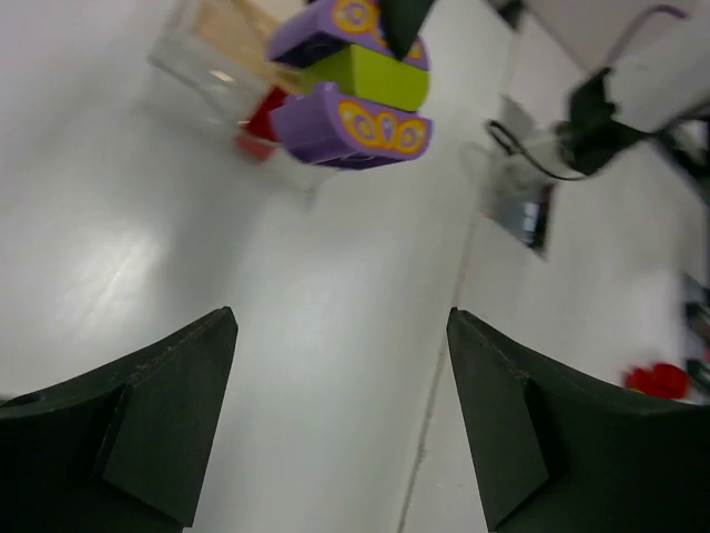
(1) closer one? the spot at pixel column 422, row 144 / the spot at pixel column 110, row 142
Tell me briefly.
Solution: The spot at pixel column 422, row 144 is closest.
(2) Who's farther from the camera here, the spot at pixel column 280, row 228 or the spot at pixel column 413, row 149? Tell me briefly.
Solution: My answer is the spot at pixel column 280, row 228.
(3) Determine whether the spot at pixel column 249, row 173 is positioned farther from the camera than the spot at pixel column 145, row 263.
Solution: yes
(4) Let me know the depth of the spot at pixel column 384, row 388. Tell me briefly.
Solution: I'd say 405 mm.
